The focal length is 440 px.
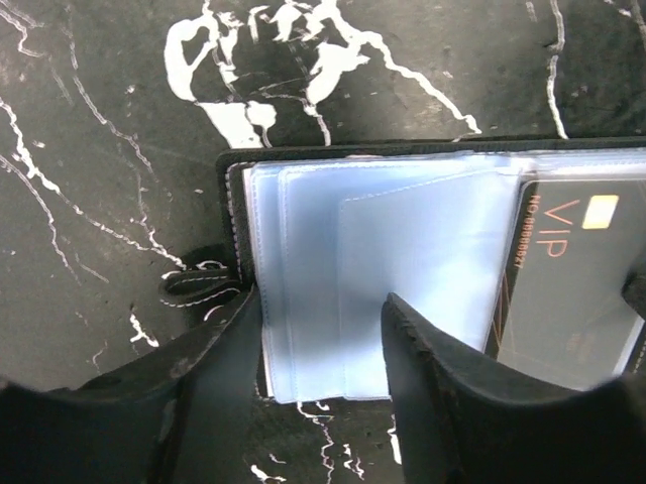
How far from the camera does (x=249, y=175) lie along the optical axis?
0.131 metres

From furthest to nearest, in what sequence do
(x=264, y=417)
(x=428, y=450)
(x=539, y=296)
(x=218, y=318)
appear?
(x=264, y=417) > (x=539, y=296) > (x=218, y=318) > (x=428, y=450)

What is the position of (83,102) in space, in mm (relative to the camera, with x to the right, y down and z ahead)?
(-67, -39, 121)

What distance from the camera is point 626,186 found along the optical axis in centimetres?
13.1

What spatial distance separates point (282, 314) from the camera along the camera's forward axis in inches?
6.05

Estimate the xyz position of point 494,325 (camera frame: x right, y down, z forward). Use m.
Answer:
(0.060, 0.029, 0.153)

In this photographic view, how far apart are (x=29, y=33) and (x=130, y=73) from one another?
0.026m

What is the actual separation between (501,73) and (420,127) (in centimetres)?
2.6

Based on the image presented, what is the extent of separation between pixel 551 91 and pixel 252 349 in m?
0.116

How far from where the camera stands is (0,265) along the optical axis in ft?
0.475

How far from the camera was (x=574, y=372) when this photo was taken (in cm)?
16.3

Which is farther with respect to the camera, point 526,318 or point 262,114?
point 526,318

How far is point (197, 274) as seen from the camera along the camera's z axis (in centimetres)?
15.0

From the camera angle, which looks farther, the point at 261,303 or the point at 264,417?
the point at 264,417

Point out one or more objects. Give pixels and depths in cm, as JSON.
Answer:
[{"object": "dark credit card marked VIP", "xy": [581, 272], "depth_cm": 14.3}]

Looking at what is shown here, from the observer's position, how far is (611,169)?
12.9 cm

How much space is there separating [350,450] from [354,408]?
0.028 meters

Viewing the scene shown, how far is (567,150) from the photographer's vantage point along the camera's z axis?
0.132m
